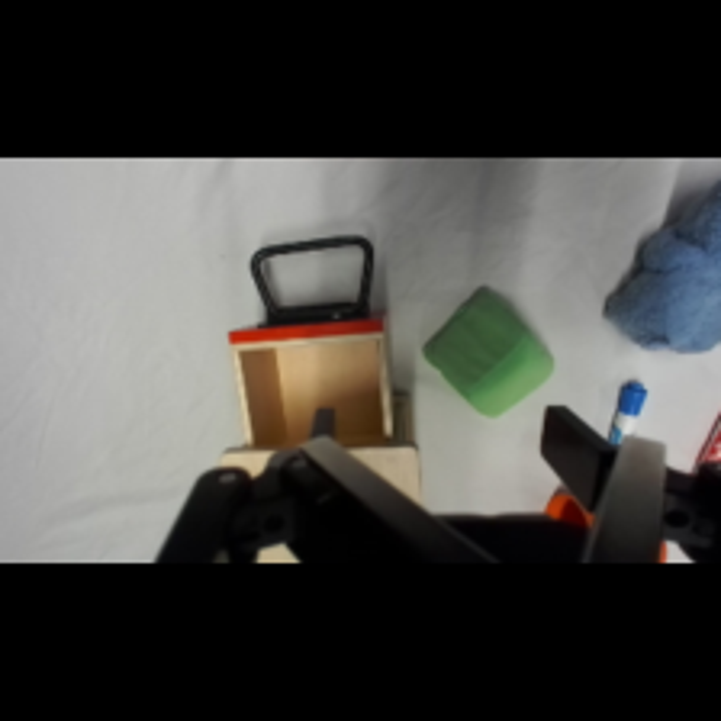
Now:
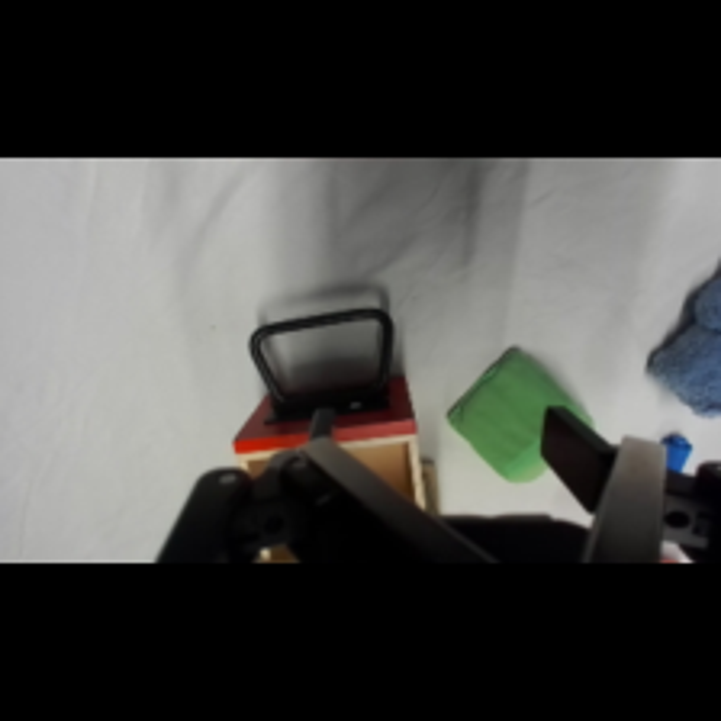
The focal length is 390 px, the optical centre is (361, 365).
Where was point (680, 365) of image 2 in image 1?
[628, 303]
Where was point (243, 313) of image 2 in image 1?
[248, 244]
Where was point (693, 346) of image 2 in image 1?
[639, 286]
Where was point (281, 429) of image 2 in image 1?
[271, 329]
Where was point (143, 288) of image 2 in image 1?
[166, 217]
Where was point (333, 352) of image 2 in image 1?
[324, 283]
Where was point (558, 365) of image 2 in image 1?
[523, 306]
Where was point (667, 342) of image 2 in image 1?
[621, 288]
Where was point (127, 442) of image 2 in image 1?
[140, 360]
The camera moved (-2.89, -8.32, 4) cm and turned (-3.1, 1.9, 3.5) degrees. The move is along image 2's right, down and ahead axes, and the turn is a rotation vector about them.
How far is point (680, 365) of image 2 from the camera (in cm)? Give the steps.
In image 1: (628, 303)
Lens distortion: small
Without the rotation = (628, 303) rotated by (3.1, -1.9, -3.5) degrees = (607, 267)
Parallax in y = 267 − 365 = -98 px
Pixels from centre = 267 − 365 = -98 px
Depth = (focal length × move down − pixels from centre × move ahead) / parallax = (390 × (-8.32) − (-98) × 4) / (-98) = (-3244.8 − (-392)) / (-98) = -2852.8 / (-98) = 29.1 cm
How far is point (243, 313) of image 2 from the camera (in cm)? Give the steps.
In image 1: (248, 244)
Lens distortion: small
Without the rotation = (248, 244) rotated by (3.1, -1.9, -3.5) degrees = (224, 227)
Parallax in y = 227 − 313 = -86 px
Pixels from centre = 227 − 365 = -138 px
Depth = (focal length × move down − pixels from centre × move ahead) / parallax = (390 × (-8.32) − (-138) × 4) / (-86) = (-3244.8 − (-552)) / (-86) = -2692.8 / (-86) = 31.3 cm
